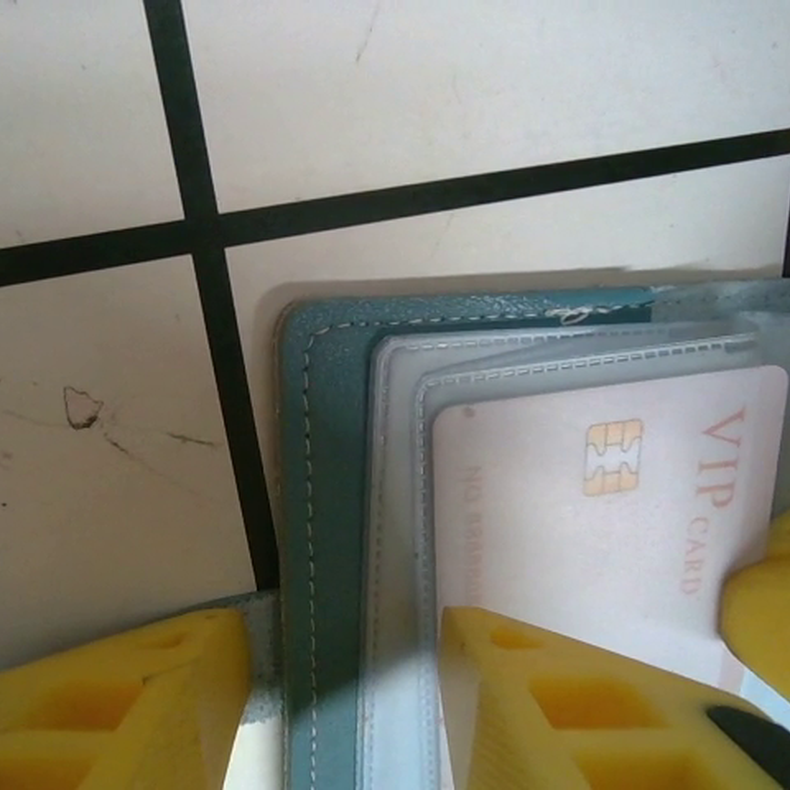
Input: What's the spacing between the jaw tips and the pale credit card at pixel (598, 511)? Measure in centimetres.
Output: 4.3 centimetres.
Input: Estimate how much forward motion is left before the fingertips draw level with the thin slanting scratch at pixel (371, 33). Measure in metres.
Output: 0.019 metres.
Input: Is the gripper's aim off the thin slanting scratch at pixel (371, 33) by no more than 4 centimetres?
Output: No.
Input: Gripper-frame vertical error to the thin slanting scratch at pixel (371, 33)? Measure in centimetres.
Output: Up 7.7 centimetres.
